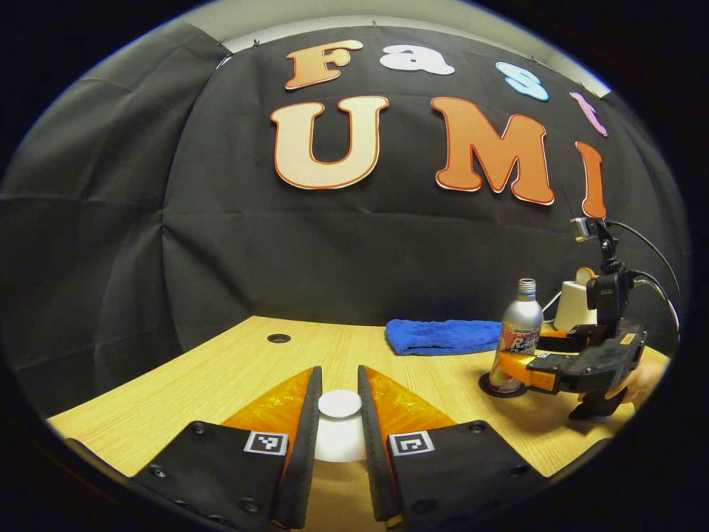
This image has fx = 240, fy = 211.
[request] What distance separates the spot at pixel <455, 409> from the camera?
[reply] 0.261m.
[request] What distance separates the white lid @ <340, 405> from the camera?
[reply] 0.096m.
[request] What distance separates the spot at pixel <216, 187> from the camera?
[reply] 0.569m.
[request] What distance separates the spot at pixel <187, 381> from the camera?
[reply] 0.271m.
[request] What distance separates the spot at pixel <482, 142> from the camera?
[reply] 0.487m.
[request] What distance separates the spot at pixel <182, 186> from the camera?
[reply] 0.523m.
